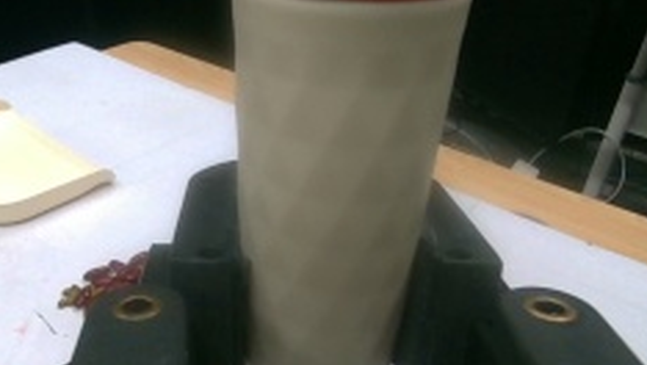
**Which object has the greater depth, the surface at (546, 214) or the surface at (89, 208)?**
surface at (546, 214)

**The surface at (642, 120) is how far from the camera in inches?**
62.0

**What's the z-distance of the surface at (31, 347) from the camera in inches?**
12.1

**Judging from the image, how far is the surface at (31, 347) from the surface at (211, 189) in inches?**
10.5

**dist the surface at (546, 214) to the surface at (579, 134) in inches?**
51.6

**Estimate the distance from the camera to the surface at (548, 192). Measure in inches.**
20.6

